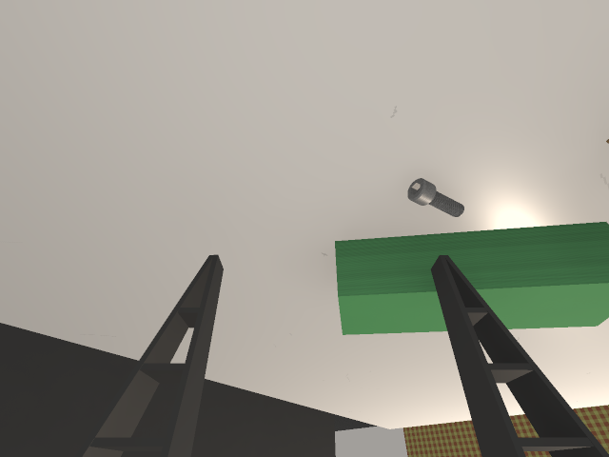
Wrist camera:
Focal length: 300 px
1. does the block @ (494,263) sit further than 7 centimetres away from the lens
yes
2. What's the z-distance of the spot at (594,201) from the camera? Roughly is fine. Say it as you would aloud.
twelve centimetres
3. Estimate the camera's range to the bolt @ (433,198). Roughly is fine. Say it as you would aloud.
twelve centimetres
